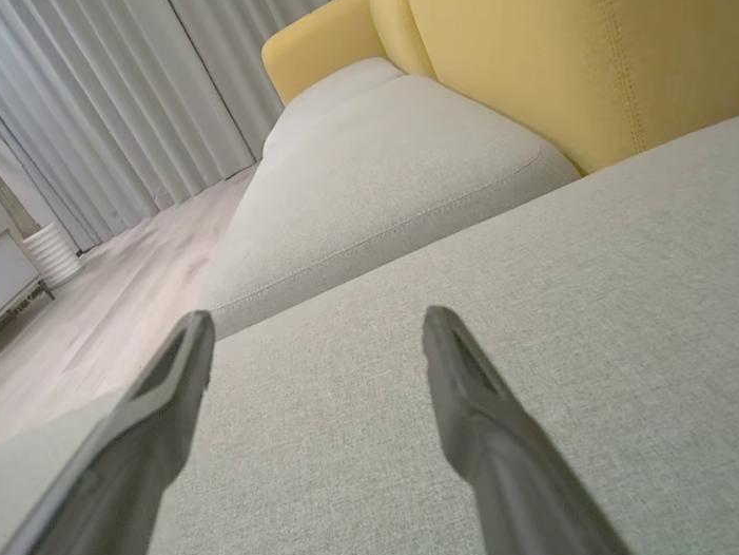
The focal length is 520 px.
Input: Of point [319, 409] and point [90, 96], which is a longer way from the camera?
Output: Point [90, 96]
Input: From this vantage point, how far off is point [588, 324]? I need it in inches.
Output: Around 12 inches
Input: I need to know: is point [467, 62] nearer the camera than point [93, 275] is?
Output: Yes
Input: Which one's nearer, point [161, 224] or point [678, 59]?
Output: Point [678, 59]
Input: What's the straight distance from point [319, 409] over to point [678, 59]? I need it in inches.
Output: Around 20 inches
